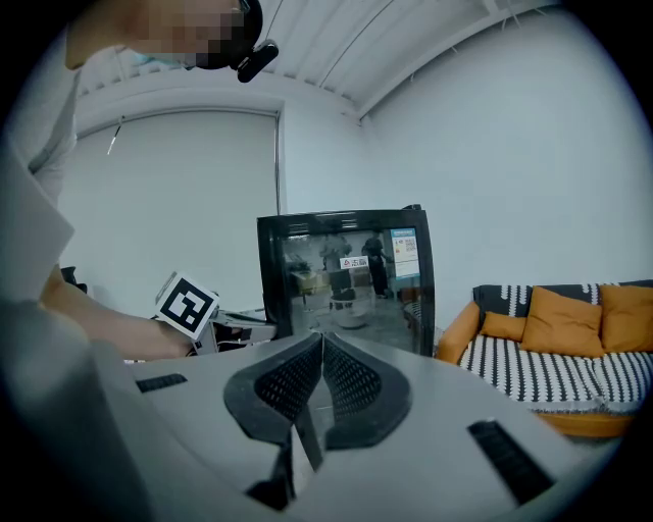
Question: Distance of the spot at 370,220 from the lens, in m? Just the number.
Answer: 0.313

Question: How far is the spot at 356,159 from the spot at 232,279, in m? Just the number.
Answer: 1.704

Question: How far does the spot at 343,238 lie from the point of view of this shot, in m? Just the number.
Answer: 0.304

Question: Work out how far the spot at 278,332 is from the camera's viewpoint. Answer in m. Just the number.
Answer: 0.267

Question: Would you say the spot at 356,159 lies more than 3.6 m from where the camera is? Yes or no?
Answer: No

